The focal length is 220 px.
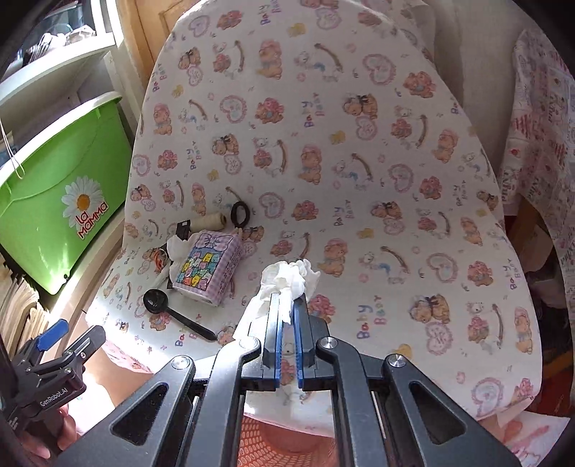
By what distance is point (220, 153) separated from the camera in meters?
0.26

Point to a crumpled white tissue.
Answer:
(287, 279)

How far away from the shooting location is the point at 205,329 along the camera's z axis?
0.18 meters

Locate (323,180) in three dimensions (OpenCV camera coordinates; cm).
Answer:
(4.3, -7.3, 25.4)

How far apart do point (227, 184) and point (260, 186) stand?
0.157ft

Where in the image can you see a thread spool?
(210, 221)

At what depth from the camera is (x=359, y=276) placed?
0.19 metres

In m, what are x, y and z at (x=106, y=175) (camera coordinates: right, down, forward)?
(-0.413, -0.151, 0.360)

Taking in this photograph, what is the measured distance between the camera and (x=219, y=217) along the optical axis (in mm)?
278

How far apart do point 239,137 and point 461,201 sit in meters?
0.30

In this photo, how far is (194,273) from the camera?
7.98 inches

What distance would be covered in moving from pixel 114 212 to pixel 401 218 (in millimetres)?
595

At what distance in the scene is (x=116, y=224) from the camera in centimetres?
37.2

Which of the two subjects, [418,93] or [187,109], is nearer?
[418,93]

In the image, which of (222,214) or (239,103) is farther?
(222,214)

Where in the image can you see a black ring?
(239, 213)

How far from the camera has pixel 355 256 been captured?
210 mm

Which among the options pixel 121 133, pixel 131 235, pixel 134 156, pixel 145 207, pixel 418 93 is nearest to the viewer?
pixel 418 93

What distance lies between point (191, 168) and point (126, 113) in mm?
367

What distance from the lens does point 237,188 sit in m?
0.28
